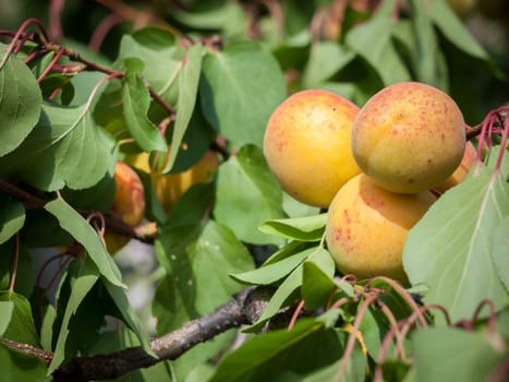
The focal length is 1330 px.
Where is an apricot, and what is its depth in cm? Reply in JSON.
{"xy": [312, 145], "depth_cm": 51.3}
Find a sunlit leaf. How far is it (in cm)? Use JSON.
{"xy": [241, 91], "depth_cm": 61.4}
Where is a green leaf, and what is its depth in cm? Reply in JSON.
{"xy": [185, 100], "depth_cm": 57.4}
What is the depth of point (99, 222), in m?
0.564
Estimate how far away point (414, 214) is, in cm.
48.5
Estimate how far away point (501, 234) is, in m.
0.450
